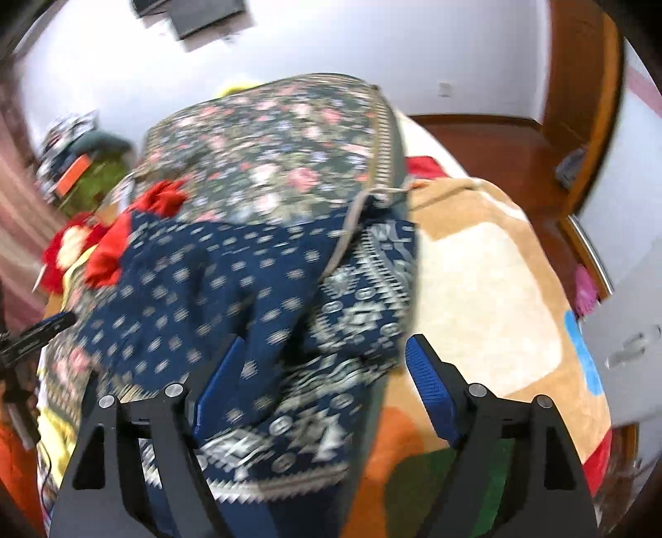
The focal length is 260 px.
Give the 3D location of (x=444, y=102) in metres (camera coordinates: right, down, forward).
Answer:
(0.793, -1.107, 1.248)

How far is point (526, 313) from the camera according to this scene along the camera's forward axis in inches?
7.47

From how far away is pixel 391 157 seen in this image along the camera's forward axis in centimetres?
40.0

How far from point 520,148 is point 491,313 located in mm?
1640

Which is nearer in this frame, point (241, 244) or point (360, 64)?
point (241, 244)

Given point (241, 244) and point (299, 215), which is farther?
point (299, 215)

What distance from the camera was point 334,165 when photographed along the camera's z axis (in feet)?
1.250

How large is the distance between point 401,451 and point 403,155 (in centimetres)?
42.9

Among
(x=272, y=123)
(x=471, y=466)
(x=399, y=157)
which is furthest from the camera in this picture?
(x=272, y=123)

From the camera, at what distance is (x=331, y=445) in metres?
0.122

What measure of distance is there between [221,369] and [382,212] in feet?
0.796

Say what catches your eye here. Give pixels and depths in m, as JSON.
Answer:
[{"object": "blanket", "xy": [476, 290], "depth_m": 0.215}]

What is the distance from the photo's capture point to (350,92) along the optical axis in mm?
549

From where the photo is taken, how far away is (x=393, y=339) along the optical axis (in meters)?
0.178

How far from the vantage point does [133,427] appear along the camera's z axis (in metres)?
0.052

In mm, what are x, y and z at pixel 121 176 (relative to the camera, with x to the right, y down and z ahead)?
(-1456, -691, 1309)

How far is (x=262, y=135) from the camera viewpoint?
19.73 inches

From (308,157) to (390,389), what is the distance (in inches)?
14.13
